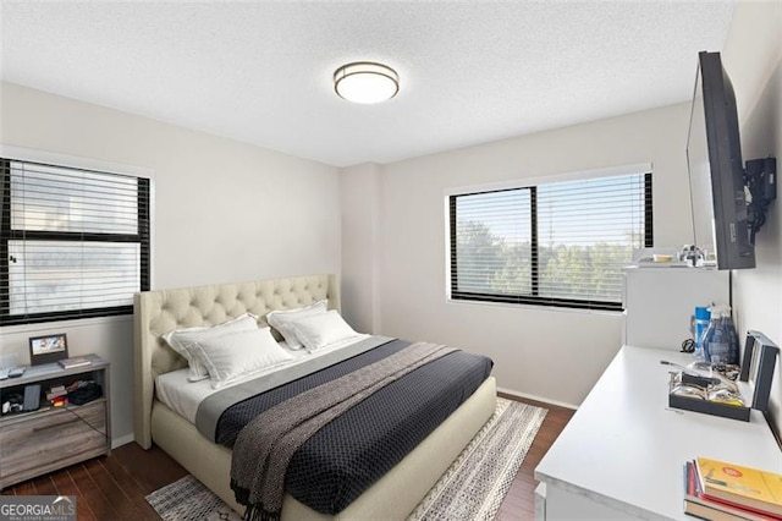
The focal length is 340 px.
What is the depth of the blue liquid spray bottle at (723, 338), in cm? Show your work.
Edge pixels: (719, 305), (721, 364)
True size ≈ 26.9 cm
Size in pixels = sqrt((721 - 719)^2 + (364 - 305)^2) = 59 px
Depth = focal length * true size / size in pixels = 340 * 26.9 / 59 = 155.0 cm
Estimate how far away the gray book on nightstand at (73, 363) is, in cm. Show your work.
Edge pixels: (60, 365), (90, 359)
True size ≈ 19.8 cm
Size in pixels = sqrt((90 - 60)^2 + (365 - 359)^2) = 31 px
Depth = focal length * true size / size in pixels = 340 * 19.8 / 31 = 217.2 cm
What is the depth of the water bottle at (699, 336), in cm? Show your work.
Edge pixels: (704, 305), (696, 357)
True size ≈ 25.8 cm
Size in pixels = sqrt((704 - 696)^2 + (357 - 305)^2) = 53 px
Depth = focal length * true size / size in pixels = 340 * 25.8 / 53 = 165.5 cm
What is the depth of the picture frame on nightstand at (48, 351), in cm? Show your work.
Edge pixels: (29, 351), (67, 346)
True size ≈ 25.0 cm
Size in pixels = sqrt((67 - 29)^2 + (351 - 346)^2) = 38 px
Depth = focal length * true size / size in pixels = 340 * 25.0 / 38 = 223.7 cm
